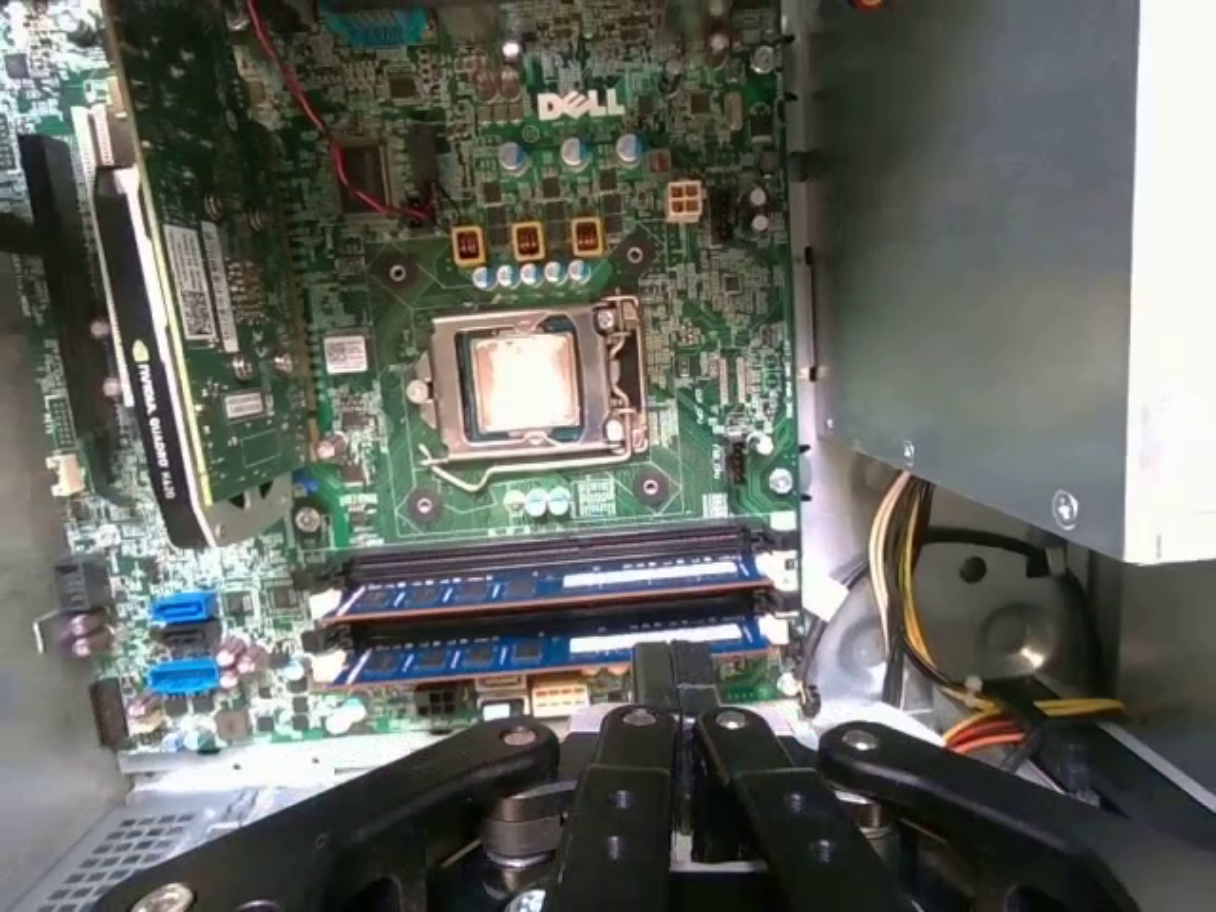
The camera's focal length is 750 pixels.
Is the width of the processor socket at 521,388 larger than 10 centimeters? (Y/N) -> N
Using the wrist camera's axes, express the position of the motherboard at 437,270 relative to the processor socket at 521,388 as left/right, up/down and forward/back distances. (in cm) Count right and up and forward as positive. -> (-2.6, 3.7, -0.1)
